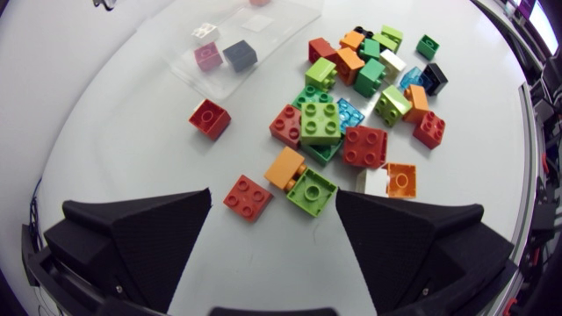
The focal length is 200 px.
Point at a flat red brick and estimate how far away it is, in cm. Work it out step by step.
Pixel: (247, 197)
Endpoints: (232, 188), (263, 210)
Size in pixels = sqrt((263 - 232)^2 + (210 - 188)^2) = 38 px
True size ≈ 3.3 cm
Depth = focal length * true size / size in pixels = 200 * 3.3 / 38 = 17.4 cm
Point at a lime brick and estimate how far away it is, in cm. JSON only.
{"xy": [311, 188], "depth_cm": 16.3}
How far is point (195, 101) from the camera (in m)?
0.234
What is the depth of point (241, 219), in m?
0.177
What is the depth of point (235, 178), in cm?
19.2
